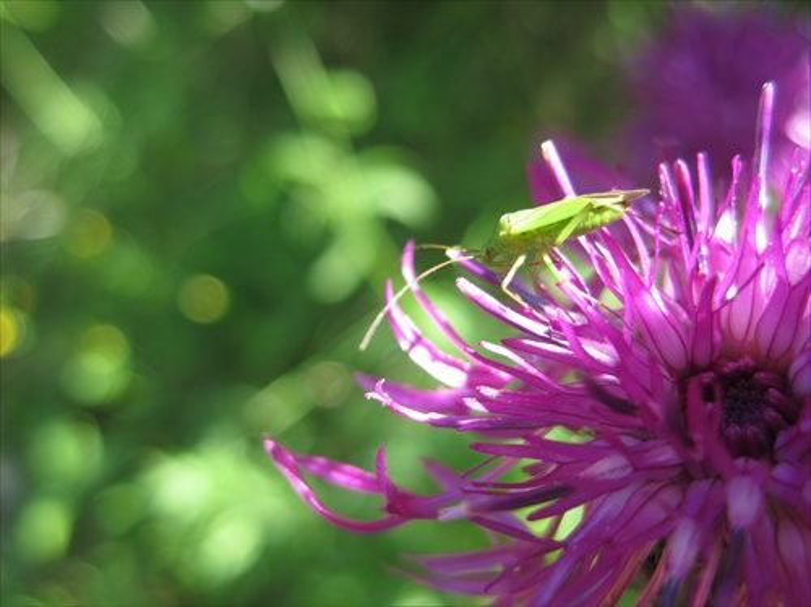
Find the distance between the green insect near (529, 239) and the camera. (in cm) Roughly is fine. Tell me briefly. Approximately 8 cm.
